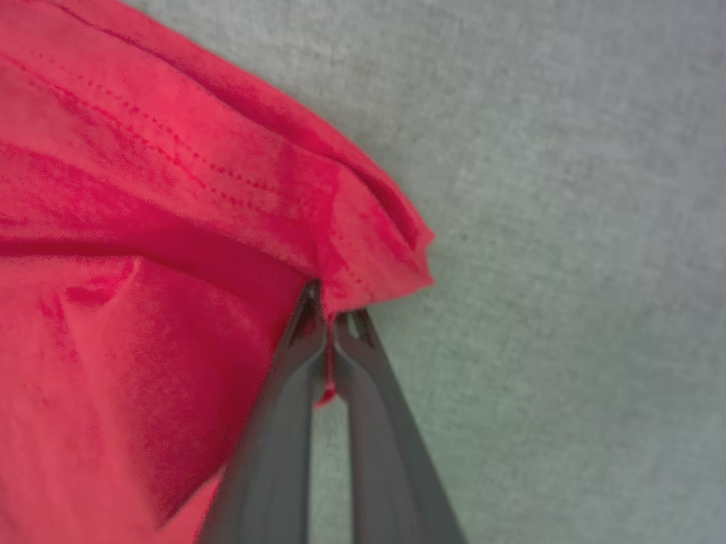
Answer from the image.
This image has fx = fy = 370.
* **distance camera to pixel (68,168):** 0.078m
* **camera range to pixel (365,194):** 0.084m
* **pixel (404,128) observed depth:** 0.080m
